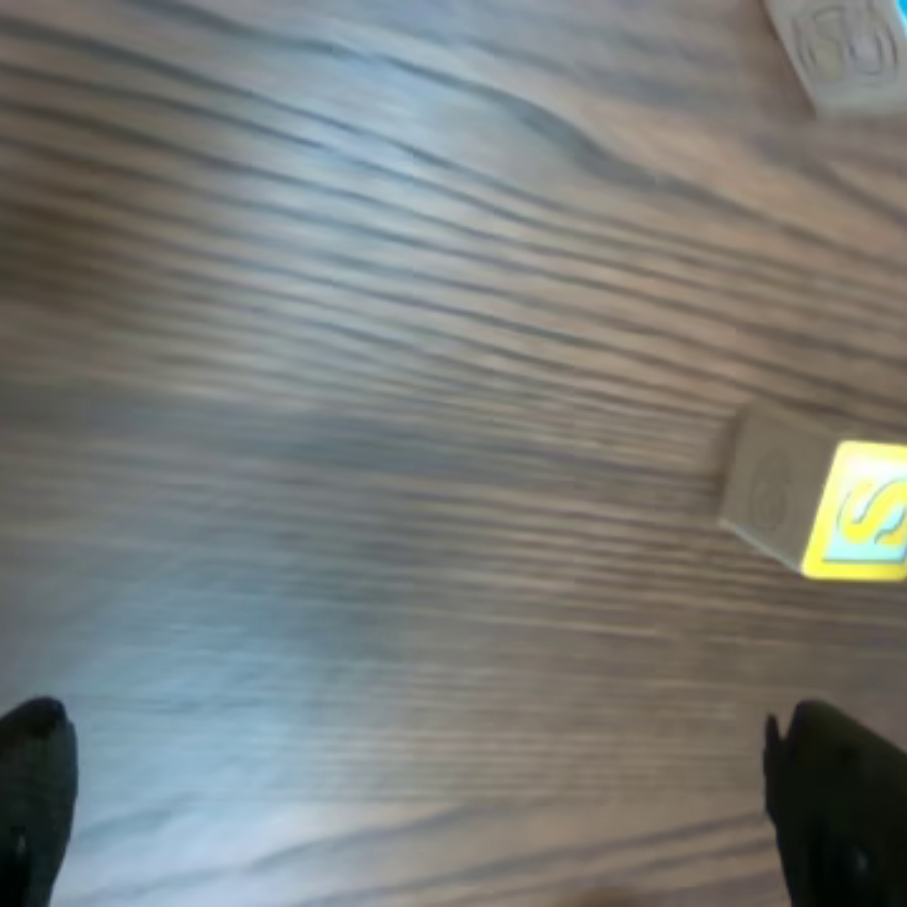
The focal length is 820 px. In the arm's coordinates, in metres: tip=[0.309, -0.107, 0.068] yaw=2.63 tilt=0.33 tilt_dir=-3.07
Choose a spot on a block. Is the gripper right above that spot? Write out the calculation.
Block: pixel (830, 500)
Where the gripper would land: (307, 515)
Offset right in the picture ≈ 0.100 m
Offset up in the picture ≈ 0.006 m
Picture right, in the arm's axes = (cos(yaw), sin(yaw)) = (cos(2.63), sin(2.63)) = (-0.872, 0.490)
Picture up, in the arm's axes = (-sin(yaw), cos(yaw)) = (-0.490, -0.872)
Move = offset right · picture right + offset up · picture up = 0.100 · (-0.872, 0.490) + 0.006 · (-0.490, -0.872) = (-0.090, 0.044) m
Goal = tip + move = (0.309, -0.107) + (-0.090, 0.044) = (0.219, -0.063) m
Distance to move = √((-0.090)² + 0.044²) = 0.100 m
Lined up (within 0.02 m)? 0.100 ≥ 0.02, so no
